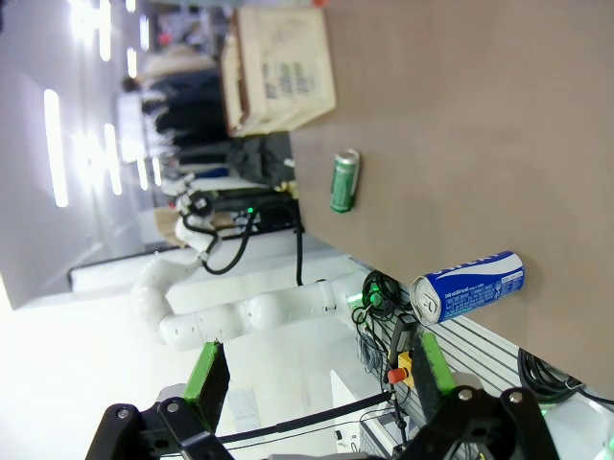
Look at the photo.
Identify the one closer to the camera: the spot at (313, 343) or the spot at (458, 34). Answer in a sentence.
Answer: Of the two, the spot at (313, 343) and the spot at (458, 34), the one nearest the camera is the spot at (458, 34).
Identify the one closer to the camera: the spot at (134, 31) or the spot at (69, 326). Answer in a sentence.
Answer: Of the two, the spot at (134, 31) and the spot at (69, 326), the one nearest the camera is the spot at (69, 326).
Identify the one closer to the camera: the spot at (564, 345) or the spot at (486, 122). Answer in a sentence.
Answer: Of the two, the spot at (564, 345) and the spot at (486, 122), the one nearest the camera is the spot at (564, 345).
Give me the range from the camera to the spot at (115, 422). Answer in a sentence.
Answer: The range from the camera to the spot at (115, 422) is 9.0 centimeters.
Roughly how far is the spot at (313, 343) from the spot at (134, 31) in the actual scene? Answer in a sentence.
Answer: Taking depth into account, the spot at (313, 343) and the spot at (134, 31) are 274.8 centimeters apart.
